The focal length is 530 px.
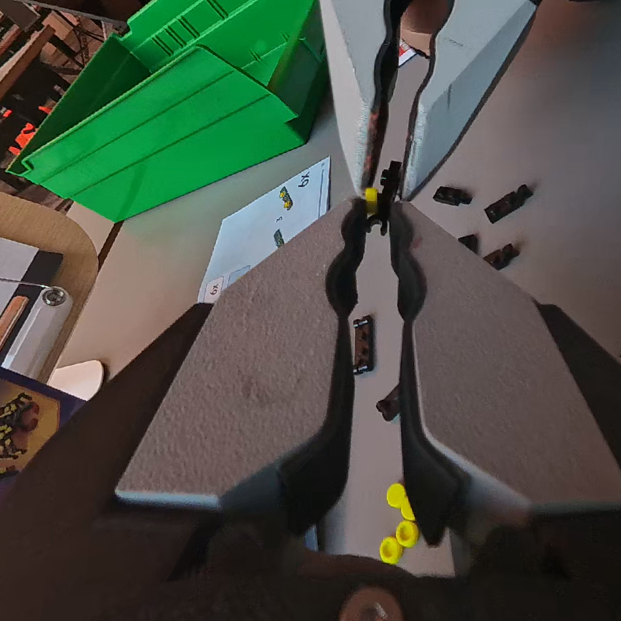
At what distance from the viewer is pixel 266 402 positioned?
0.080 meters

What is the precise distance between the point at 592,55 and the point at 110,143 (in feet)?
1.166

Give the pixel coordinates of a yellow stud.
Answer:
(372, 197)

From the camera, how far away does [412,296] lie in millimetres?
100

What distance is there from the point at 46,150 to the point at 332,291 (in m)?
0.441

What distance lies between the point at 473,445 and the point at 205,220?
1.278 feet

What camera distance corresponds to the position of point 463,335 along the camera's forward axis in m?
0.087

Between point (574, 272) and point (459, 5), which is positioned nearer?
point (459, 5)

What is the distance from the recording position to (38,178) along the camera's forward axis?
0.507 m

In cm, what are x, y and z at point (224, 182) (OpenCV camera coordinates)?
(-6.9, -11.0, 44.5)

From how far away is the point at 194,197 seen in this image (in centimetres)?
47.0

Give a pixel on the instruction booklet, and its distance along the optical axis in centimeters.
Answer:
[273, 224], 35.7 centimeters

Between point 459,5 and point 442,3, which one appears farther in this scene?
point 442,3

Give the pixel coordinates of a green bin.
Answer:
(185,102)

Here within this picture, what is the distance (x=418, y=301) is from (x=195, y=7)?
54.0cm

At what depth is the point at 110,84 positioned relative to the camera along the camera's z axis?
0.578 meters

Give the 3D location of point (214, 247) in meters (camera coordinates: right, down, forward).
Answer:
(-0.067, -0.049, 0.394)

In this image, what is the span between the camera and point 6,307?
340 mm

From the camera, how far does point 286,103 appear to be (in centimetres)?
35.0
